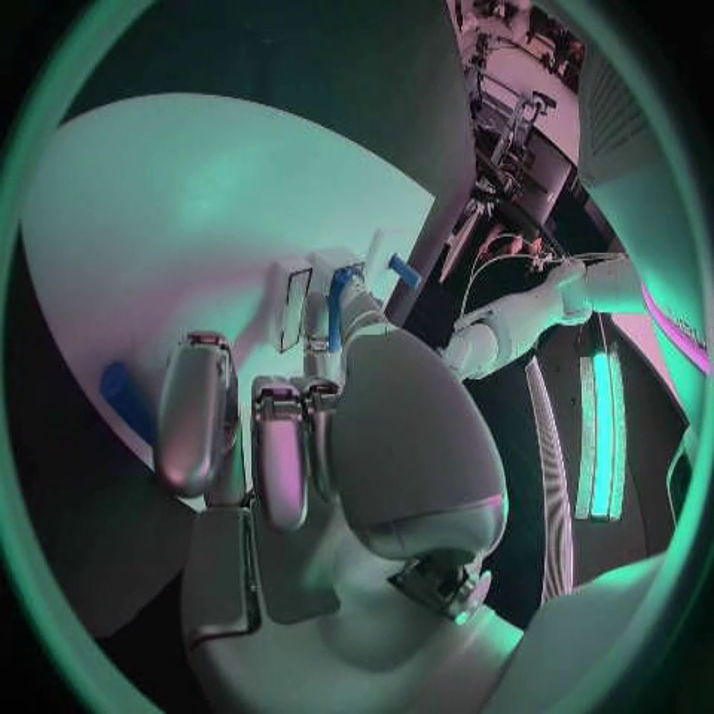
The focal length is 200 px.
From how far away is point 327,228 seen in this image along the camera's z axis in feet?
0.413

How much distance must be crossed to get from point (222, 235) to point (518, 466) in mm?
2048

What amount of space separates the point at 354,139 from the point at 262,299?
0.324 ft

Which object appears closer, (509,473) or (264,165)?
(264,165)

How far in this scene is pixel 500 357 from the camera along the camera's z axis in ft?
1.109

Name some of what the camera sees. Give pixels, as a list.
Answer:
- cylinder (125, 399)

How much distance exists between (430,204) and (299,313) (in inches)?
10.57

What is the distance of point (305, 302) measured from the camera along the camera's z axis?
0.126m

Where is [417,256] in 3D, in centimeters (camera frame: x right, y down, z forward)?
(12.8, -15.9, 36.7)

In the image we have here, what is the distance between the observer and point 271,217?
0.088 meters

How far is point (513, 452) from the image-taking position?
132.3 centimetres

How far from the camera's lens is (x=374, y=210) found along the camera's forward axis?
157mm

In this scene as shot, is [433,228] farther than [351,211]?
Yes

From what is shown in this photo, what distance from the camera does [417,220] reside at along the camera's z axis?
0.836 feet

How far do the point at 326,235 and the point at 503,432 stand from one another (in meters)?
1.941

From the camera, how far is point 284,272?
10.6 cm

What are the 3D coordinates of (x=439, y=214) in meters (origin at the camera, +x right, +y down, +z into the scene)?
(0.174, -0.227, 0.341)

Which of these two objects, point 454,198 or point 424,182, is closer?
point 424,182
